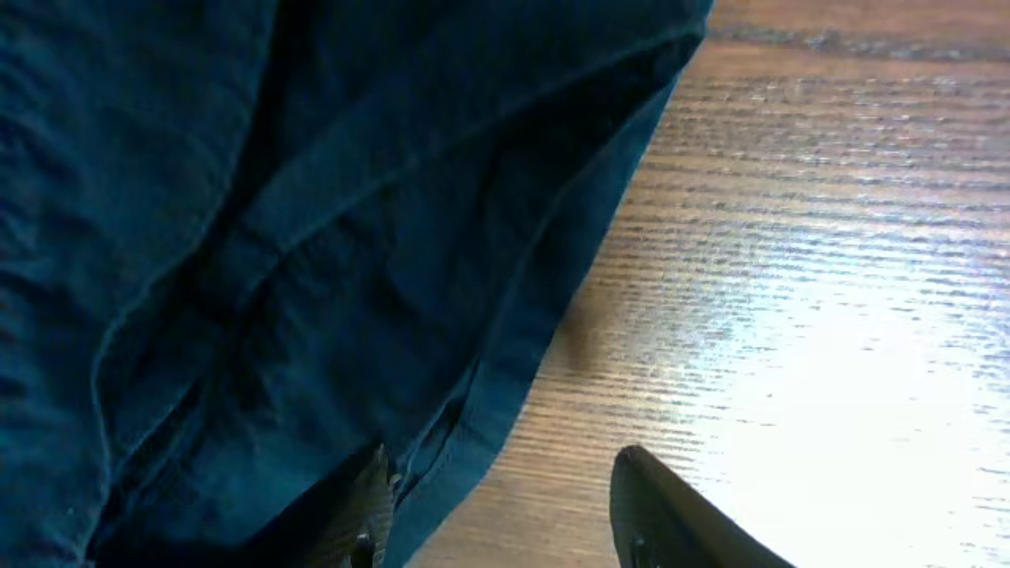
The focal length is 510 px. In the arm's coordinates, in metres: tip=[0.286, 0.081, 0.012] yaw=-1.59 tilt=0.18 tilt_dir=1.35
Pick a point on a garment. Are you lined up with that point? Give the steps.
Garment: at (313, 175)
Spot straight below the gripper: (517, 399)
Gap right in the picture: about -0.043 m
Gap up in the picture: about 0.049 m
Picture right, in the arm's axes = (cos(yaw), sin(yaw)) = (cos(-1.59), sin(-1.59)) = (-0.019, -1.000)
Picture up, in the arm's axes = (-sin(yaw), cos(yaw)) = (1.000, -0.019)
Move = gap right * picture right + gap up * picture up = -0.043 * (-0.019, -1.000) + 0.049 * (1.000, -0.019) = (0.050, 0.042) m
New position = tip + move = (0.286, 0.081) + (0.050, 0.042) = (0.336, 0.123) m
Length of the move = sqrt(0.050^2 + 0.042^2) = 0.065 m
Lined up (within 0.02 m)? 0.065 >= 0.02, so no
